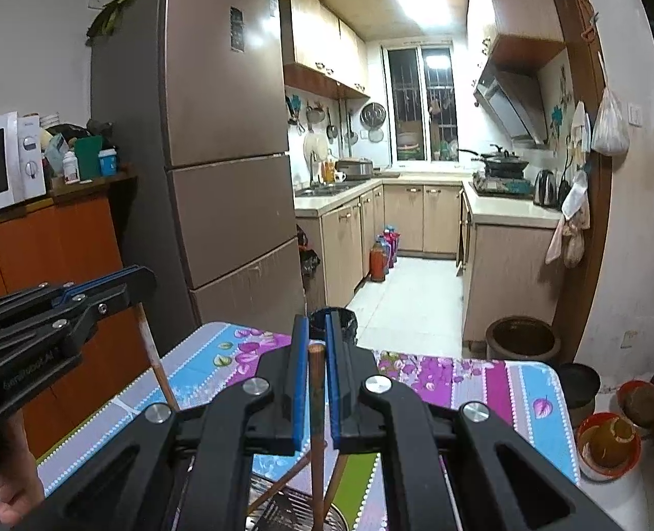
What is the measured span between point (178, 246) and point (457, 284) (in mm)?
2205

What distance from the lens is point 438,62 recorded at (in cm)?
269.9

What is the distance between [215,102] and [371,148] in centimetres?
265.9

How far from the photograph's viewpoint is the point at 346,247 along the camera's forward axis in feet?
6.795

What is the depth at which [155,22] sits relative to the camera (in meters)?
0.590

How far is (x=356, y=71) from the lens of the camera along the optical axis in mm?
2555

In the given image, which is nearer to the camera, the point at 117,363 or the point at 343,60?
the point at 117,363

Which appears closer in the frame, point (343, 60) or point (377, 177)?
point (343, 60)

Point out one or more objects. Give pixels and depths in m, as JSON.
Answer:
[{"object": "table", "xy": [495, 387], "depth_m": 0.451}]

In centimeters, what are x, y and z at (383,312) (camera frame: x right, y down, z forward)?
(39.3, 33.2, 216.2)

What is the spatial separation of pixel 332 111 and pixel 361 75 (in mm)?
497

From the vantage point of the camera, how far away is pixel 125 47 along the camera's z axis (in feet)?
2.237

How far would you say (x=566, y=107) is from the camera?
1103 millimetres

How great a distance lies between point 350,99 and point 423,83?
2.727 feet

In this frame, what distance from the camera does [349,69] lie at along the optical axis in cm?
237.3

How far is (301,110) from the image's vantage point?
2438 mm

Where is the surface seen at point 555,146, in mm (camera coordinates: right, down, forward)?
(1315, -657, 1353)

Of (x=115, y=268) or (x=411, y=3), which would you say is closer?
(x=115, y=268)
